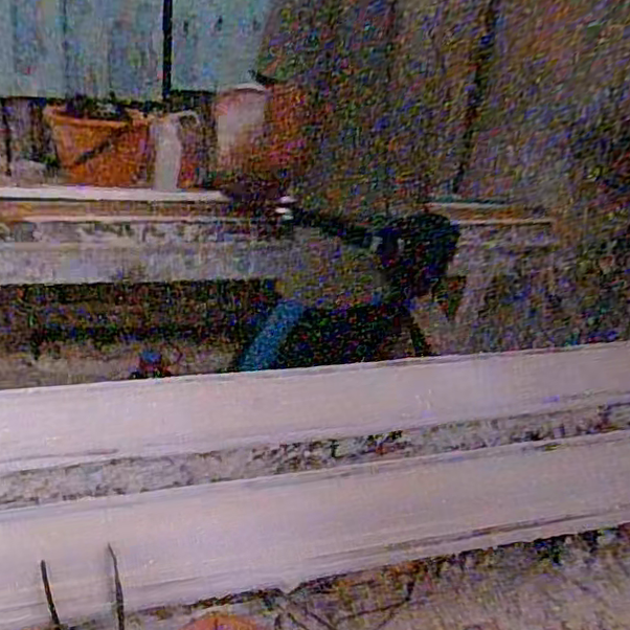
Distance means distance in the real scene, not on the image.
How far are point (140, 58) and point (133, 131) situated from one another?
0.691m

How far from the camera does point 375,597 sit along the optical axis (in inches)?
21.68

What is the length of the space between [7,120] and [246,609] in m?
2.156

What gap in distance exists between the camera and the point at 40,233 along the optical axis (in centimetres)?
139.4

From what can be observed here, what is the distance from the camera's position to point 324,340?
1.199 metres

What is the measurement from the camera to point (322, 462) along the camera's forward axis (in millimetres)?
715

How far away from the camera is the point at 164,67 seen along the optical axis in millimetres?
2478

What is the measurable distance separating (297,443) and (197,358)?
0.818m

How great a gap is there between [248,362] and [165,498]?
73.0 cm

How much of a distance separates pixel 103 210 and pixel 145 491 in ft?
3.246

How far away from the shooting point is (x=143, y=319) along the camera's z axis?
59.72 inches

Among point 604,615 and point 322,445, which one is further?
point 322,445

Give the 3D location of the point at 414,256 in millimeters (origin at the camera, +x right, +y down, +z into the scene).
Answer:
(133, -70, 962)

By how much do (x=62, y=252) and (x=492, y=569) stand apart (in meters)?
1.168

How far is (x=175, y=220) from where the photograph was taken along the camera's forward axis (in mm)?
1532

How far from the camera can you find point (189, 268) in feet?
5.132

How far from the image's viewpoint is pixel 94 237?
4.762 feet

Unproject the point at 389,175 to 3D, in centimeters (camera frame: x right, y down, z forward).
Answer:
(10.0, -18.9, 101.7)

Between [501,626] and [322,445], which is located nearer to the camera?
[501,626]

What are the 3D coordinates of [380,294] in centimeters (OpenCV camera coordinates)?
(9.5, -2.1, 104.9)
